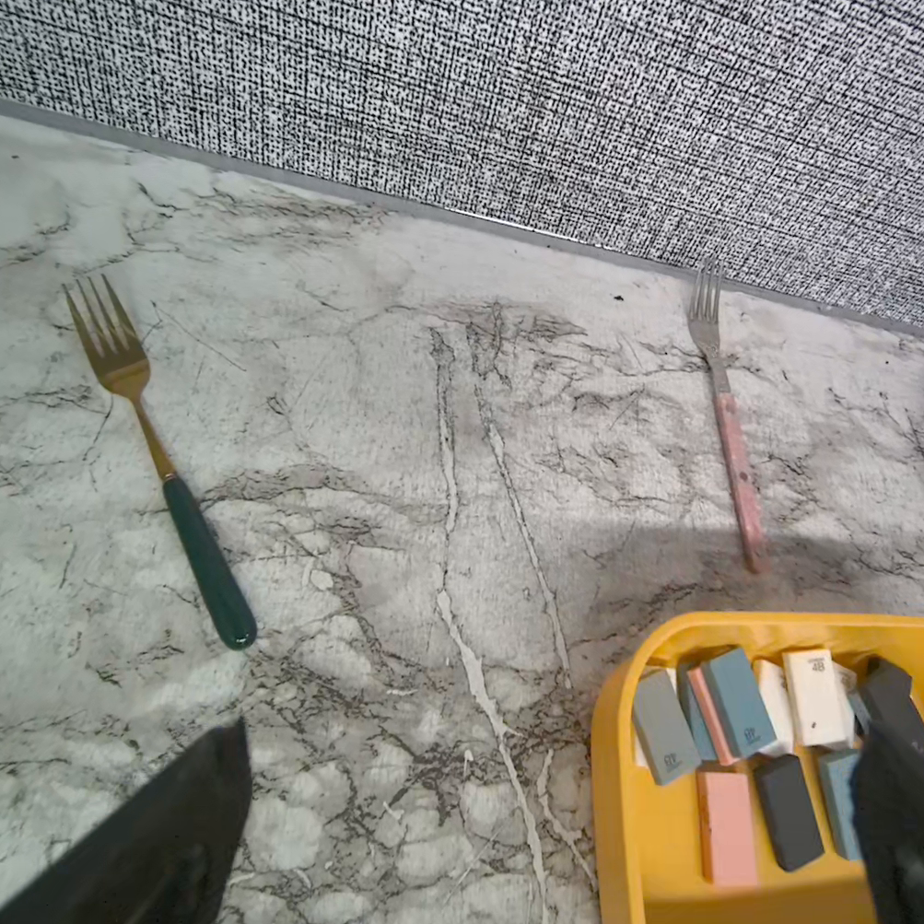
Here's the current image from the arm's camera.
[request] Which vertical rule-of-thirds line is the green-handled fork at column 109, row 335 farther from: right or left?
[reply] right
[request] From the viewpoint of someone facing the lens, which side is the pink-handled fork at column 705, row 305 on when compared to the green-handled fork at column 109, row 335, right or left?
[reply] left
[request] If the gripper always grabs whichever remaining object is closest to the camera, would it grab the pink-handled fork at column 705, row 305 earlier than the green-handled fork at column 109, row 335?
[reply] no
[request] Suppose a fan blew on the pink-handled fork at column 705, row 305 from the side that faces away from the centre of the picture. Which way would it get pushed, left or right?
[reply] left
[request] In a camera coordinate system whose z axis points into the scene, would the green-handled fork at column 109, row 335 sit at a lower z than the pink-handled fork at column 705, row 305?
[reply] yes
